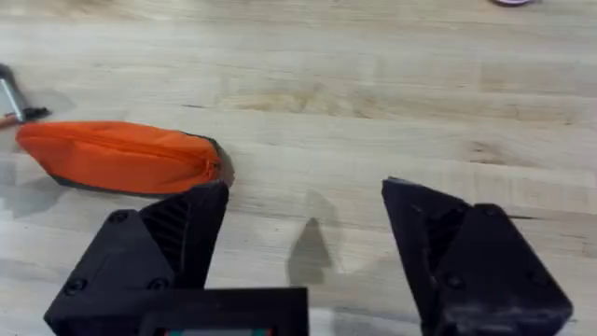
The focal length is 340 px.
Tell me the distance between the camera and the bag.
~353 millimeters.
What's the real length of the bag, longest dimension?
~226 millimeters.
